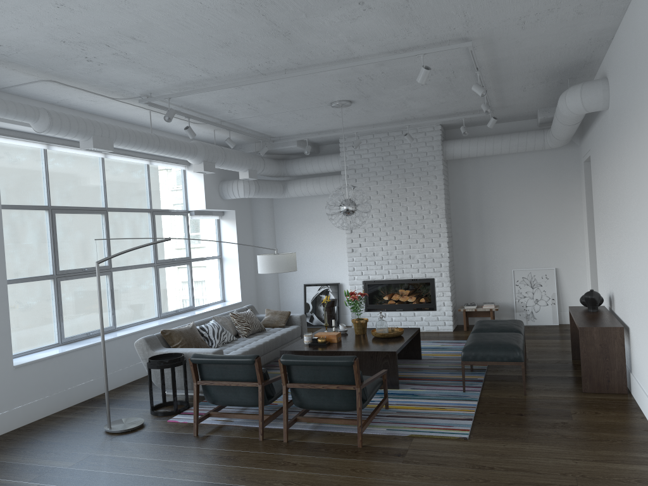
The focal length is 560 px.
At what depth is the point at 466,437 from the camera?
14.2ft

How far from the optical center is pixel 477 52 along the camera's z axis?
5167 mm

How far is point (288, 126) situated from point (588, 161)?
439 centimetres

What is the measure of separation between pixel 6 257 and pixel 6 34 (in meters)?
16.7

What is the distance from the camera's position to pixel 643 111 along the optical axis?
3.98 meters

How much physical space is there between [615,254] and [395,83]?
113 inches

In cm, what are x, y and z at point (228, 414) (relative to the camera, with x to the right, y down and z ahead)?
(-84, 150, 493)

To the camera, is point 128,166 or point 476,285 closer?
point 476,285

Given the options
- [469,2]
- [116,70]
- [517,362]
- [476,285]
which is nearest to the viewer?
[469,2]

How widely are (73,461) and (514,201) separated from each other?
23.4 ft

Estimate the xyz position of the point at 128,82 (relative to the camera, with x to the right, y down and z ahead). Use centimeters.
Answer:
(-187, -154, 538)

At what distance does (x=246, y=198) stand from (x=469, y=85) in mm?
4845

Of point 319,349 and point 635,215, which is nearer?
point 635,215

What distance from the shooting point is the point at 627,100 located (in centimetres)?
456

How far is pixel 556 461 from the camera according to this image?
381 cm

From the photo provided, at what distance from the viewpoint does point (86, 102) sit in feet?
19.7

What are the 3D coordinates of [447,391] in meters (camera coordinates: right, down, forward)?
(1.23, 1.47, 5.56)

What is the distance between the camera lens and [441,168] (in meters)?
8.70

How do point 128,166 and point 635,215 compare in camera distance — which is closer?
point 635,215

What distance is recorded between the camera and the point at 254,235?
33.4ft

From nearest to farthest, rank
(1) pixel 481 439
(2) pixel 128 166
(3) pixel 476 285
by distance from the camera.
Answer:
(1) pixel 481 439
(3) pixel 476 285
(2) pixel 128 166

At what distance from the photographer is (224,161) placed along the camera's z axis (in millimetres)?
7912

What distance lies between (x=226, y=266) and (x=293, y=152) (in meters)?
2.28
